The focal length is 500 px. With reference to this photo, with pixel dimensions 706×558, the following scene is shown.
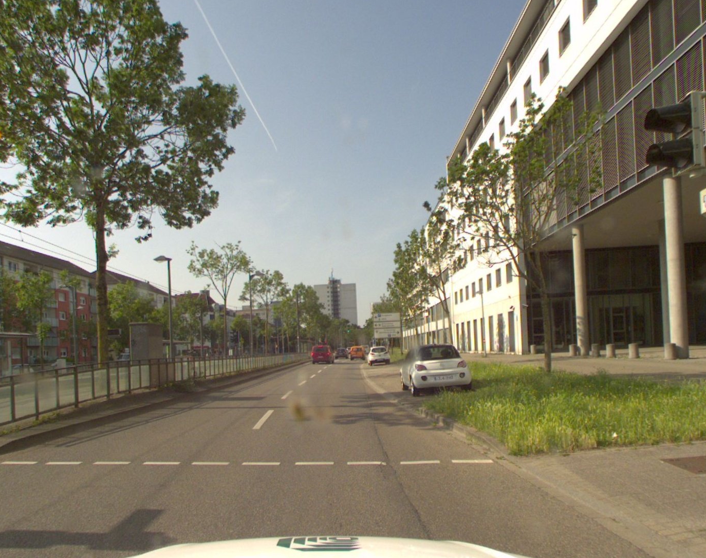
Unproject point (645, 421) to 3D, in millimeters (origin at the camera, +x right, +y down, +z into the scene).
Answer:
(4052, 1996, 7134)

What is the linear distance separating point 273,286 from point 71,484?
1364 inches

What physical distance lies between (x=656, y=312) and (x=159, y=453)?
37332 millimetres

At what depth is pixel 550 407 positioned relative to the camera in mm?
7973

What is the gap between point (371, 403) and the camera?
43.9 ft

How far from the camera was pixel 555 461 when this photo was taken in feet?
20.3

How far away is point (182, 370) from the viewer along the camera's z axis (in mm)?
17439

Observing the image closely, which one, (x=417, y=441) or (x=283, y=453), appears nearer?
(x=283, y=453)

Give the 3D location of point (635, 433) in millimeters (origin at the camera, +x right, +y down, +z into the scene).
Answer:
(3718, 2052, 6734)

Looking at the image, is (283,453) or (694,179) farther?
(283,453)

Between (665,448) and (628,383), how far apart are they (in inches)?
183

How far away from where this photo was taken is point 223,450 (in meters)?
7.21

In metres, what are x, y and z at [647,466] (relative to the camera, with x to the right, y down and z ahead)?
(3.27, 2.09, 5.66)

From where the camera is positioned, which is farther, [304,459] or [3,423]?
[3,423]

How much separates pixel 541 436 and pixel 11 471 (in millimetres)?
7141

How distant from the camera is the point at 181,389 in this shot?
16.4m

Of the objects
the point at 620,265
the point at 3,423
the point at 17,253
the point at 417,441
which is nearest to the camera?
the point at 417,441

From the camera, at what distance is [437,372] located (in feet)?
46.6

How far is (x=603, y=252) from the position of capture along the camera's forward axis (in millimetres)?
36613

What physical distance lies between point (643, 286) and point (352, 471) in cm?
3615

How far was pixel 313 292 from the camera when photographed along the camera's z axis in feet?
209

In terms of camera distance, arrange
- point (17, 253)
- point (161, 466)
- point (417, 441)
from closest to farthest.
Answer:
point (161, 466)
point (417, 441)
point (17, 253)

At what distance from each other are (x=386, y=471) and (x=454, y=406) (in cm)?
358
